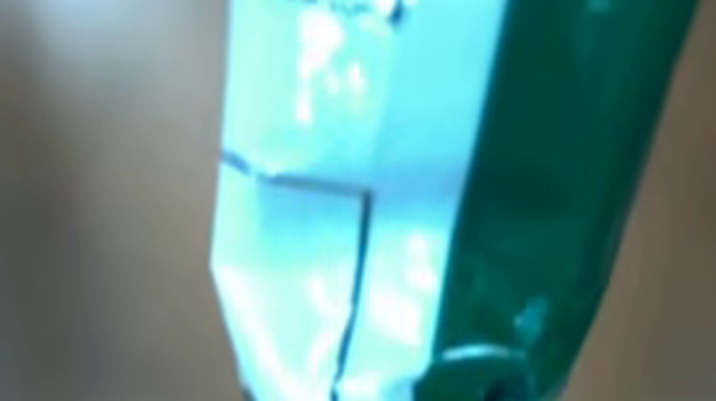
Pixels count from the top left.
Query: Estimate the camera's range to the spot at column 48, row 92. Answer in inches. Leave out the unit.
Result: 12.5
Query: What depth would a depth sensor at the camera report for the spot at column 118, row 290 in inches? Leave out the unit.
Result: 12.3
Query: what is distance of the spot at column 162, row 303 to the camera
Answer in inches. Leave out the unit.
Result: 12.2
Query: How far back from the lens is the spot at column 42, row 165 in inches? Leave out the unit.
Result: 12.4
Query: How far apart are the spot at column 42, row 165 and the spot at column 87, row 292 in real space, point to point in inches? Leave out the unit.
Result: 2.0
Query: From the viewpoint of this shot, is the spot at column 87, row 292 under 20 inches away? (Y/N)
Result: Y
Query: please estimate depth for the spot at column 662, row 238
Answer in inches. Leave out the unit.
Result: 11.3
